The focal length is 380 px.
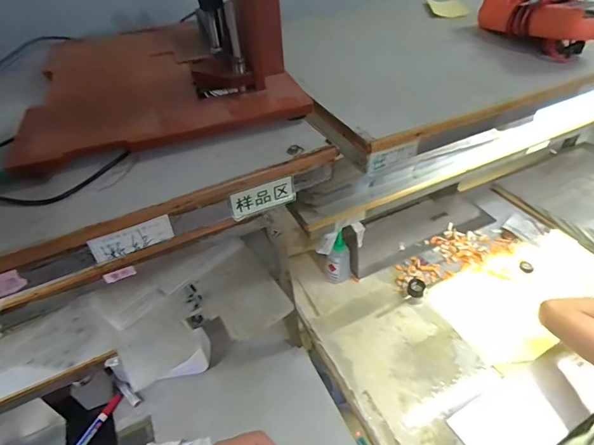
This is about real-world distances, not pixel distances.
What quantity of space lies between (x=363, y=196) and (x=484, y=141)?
0.28 metres

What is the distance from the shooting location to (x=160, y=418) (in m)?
0.78

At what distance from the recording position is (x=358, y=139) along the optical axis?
371 millimetres

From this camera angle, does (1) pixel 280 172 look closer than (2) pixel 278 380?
Yes

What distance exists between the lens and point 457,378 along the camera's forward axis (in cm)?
79.5

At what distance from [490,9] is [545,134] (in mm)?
342

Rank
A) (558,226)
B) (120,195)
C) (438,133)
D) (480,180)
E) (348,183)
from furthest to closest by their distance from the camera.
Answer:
(480,180), (558,226), (348,183), (438,133), (120,195)

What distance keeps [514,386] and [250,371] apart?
1.774 feet

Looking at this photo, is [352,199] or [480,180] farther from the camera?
[480,180]

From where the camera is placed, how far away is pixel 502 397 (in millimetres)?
759

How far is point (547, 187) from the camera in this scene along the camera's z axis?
118.8 centimetres

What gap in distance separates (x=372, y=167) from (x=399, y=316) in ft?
1.99

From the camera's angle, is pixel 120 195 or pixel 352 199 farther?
pixel 352 199

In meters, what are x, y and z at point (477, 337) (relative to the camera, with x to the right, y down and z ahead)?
(0.414, 0.264, 0.882)

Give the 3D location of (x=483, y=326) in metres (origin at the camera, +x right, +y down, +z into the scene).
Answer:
(0.436, 0.244, 0.897)

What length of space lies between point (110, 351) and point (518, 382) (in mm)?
766

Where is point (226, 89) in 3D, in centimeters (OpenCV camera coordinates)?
(-7.0, -13.4, 38.4)

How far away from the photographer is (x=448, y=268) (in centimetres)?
99.9

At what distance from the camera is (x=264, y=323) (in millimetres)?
622

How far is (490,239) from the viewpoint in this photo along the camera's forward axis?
1.07m

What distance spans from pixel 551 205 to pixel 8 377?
4.354 feet

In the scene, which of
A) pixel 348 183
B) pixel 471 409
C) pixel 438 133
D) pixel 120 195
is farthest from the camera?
pixel 471 409

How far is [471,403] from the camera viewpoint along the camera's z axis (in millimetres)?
757
